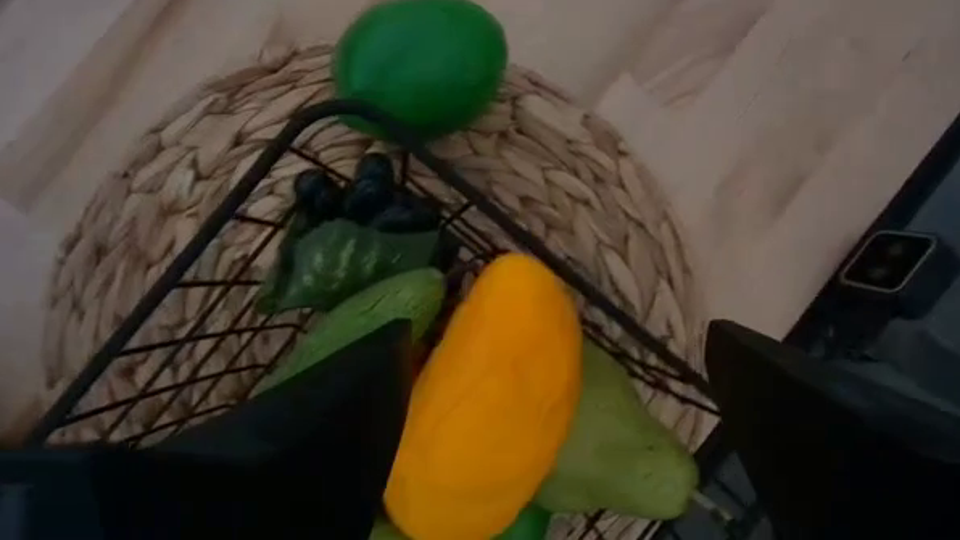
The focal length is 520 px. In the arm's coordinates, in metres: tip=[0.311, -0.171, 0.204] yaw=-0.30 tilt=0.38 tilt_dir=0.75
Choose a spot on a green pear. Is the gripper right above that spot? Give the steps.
Green pear: pixel (624, 473)
Where the gripper would land: (512, 308)
Offset right in the image ≈ 0.048 m
Offset up in the image ≈ -0.069 m
Image right, in the arm's axes = (cos(yaw), sin(yaw)) = (cos(-0.30), sin(-0.30)) = (0.955, -0.296)
Image up, in the arm's axes = (-sin(yaw), cos(yaw)) = (0.296, 0.955)
Move = offset right × image right + offset up × image up = 0.048 × (0.955, -0.296) + (-0.069) × (0.296, 0.955) = (0.025, -0.080) m
Goal = tip + move = (0.311, -0.171) + (0.025, -0.080) = (0.336, -0.251) m
Distance to move = √(0.025² + (-0.080)²) = 0.084 m
Lined up (within 0.02 m)? 0.084 ≥ 0.02, so no
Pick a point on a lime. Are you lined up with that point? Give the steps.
Lime: pixel (421, 57)
Where the gripper would land: (512, 308)
Offset right in the image ≈ -0.028 m
Offset up in the image ≈ 0.105 m
Image right, in the arm's axes = (cos(yaw), sin(yaw)) = (cos(-0.30), sin(-0.30)) = (0.955, -0.296)
Image up, in the arm's axes = (-sin(yaw), cos(yaw)) = (0.296, 0.955)
Move = offset right × image right + offset up × image up = -0.028 × (0.955, -0.296) + 0.105 × (0.296, 0.955) = (0.004, 0.109) m
Goal = tip + move = (0.311, -0.171) + (0.004, 0.109) = (0.315, -0.062) m
Distance to move = √(0.004² + 0.109²) = 0.109 m
Lined up (within 0.02 m)? 0.109 ≥ 0.02, so no
